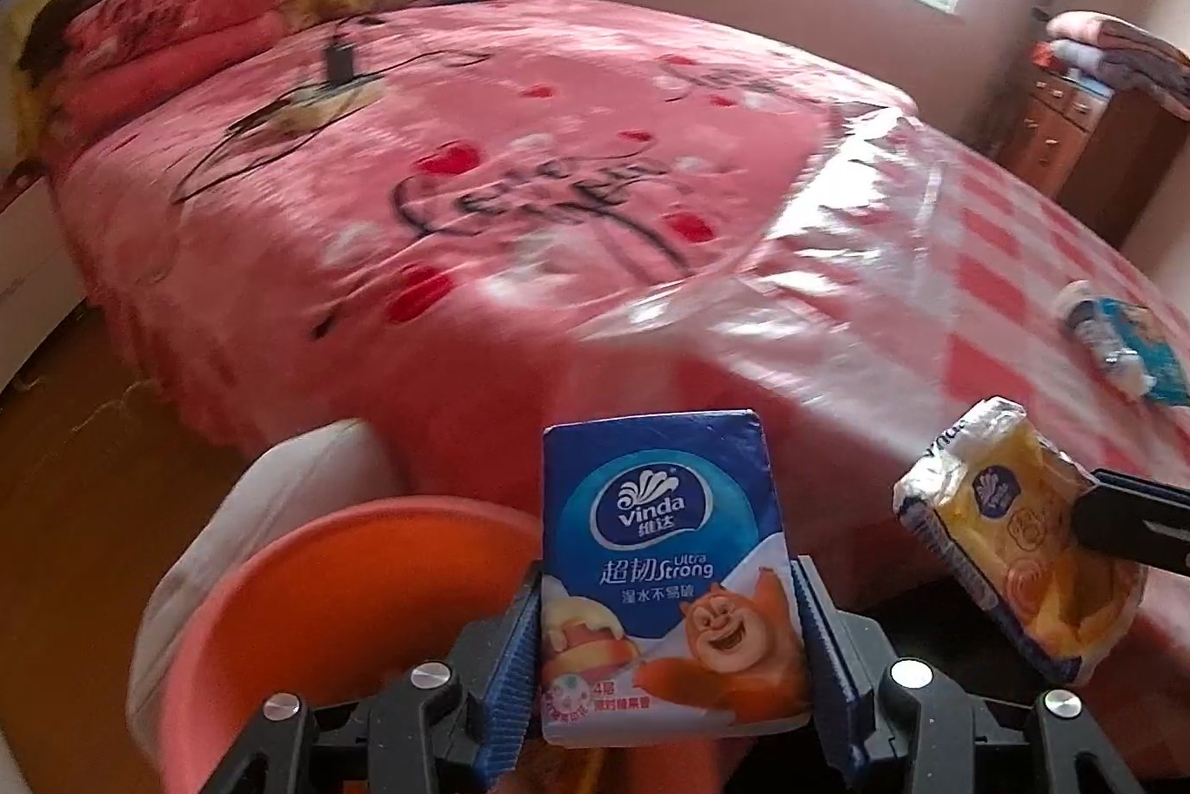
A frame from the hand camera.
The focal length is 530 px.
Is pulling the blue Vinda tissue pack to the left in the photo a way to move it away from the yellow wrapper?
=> Yes.
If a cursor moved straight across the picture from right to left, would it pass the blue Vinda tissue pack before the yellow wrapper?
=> No.
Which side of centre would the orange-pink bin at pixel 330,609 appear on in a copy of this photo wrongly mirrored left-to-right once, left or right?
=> Right.
